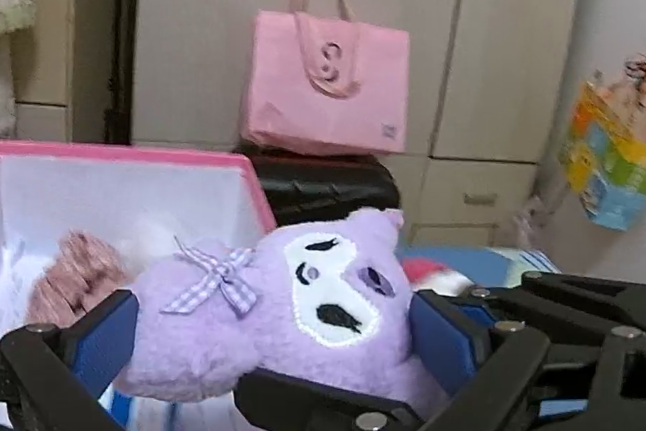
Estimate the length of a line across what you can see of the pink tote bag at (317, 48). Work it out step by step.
Physical span ≈ 31.3 cm
Edges: (254, 45), (408, 54)
Apparent span = √((408 − 254)² + (54 − 45)²) = 154 px
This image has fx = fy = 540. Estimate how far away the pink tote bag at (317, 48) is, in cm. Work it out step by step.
Depth = focal length × physical span / apparent span = 540 × 31.3 / 154 = 109.8 cm
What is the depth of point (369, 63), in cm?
105.1
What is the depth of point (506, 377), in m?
0.079
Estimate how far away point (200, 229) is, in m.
0.439
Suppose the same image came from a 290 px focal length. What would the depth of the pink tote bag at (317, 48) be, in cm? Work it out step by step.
Depth = focal length × physical span / apparent span = 290 × 31.3 / 154 = 58.9 cm
